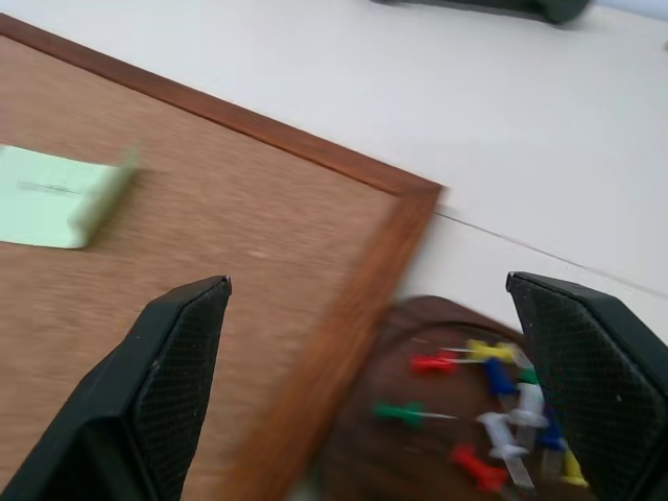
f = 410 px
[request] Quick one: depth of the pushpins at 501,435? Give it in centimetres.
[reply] 13.0
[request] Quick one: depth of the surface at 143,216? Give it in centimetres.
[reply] 17.1
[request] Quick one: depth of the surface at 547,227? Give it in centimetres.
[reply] 20.6
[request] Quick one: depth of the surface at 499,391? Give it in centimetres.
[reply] 13.9
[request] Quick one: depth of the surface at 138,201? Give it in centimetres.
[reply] 17.6
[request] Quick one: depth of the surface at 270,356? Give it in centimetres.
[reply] 13.7
